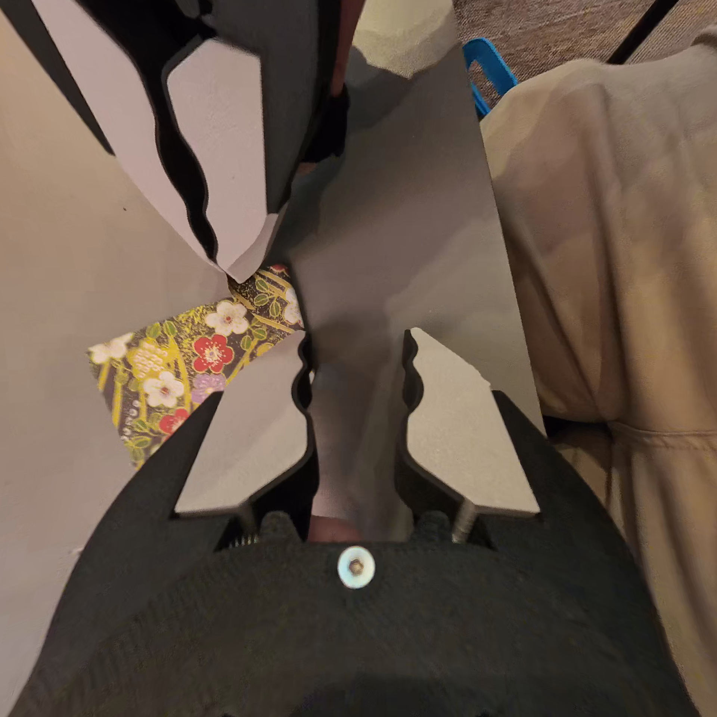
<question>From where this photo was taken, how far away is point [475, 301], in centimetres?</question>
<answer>14.4 cm</answer>
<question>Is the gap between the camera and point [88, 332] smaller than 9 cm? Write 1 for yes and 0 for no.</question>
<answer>0</answer>
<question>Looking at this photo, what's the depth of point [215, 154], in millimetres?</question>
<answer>93 mm</answer>
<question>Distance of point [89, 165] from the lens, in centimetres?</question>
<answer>16.3 cm</answer>
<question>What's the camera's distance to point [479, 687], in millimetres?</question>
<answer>38 mm</answer>
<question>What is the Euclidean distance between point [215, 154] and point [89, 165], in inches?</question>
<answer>5.1 in</answer>
